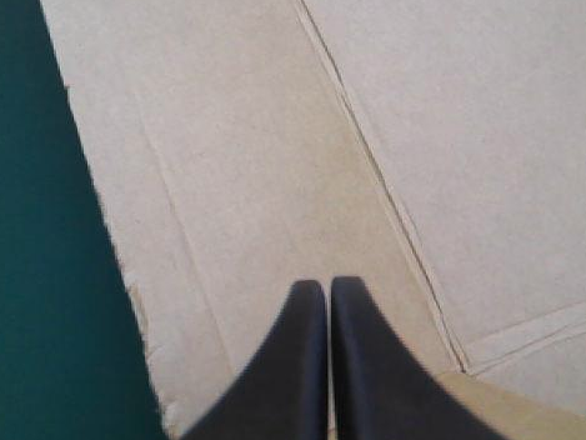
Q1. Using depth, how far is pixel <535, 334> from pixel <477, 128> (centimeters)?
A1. Roughly 7.5cm.

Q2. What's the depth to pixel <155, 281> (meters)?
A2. Roughly 0.217m.

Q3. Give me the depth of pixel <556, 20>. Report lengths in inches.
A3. Roughly 9.2in.

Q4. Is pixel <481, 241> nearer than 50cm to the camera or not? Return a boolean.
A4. True

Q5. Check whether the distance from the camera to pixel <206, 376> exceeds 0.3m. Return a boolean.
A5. False

